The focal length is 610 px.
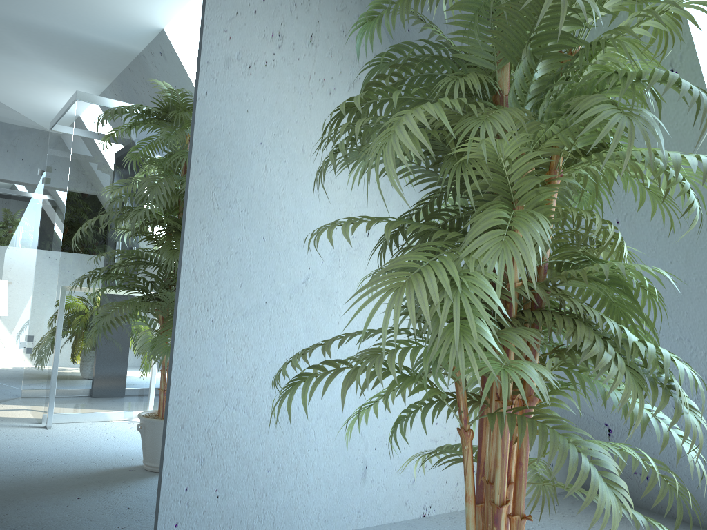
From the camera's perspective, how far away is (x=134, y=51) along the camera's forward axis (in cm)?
194

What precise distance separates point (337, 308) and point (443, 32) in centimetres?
111

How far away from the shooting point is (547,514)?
8.99 ft

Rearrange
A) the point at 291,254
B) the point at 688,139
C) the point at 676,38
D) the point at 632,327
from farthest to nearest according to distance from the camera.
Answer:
the point at 291,254
the point at 688,139
the point at 676,38
the point at 632,327

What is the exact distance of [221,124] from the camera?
209 cm

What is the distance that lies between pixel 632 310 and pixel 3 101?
1.74m

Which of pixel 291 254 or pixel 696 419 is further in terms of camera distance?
pixel 291 254

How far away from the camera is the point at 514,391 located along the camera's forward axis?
4.36 feet

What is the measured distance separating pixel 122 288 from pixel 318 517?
3.67 feet

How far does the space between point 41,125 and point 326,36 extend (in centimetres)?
108

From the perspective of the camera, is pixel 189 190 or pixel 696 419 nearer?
pixel 696 419

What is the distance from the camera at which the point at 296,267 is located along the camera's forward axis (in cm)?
225

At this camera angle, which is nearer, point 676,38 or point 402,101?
point 402,101

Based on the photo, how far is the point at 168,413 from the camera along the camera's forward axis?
1971 mm

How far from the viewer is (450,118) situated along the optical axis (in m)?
1.20

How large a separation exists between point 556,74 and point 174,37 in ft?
4.30

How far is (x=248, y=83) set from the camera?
7.05 feet

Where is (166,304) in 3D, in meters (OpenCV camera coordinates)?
(-0.61, 0.13, 1.99)

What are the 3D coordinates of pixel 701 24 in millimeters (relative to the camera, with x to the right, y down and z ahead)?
(985, -680, 1731)

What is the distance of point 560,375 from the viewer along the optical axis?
2850 millimetres

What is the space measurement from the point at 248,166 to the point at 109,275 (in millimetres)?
595

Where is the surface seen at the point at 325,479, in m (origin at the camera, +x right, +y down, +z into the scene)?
(-0.11, 0.81, 2.31)

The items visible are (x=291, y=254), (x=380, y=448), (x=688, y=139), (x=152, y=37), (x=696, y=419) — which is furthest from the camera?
(x=380, y=448)
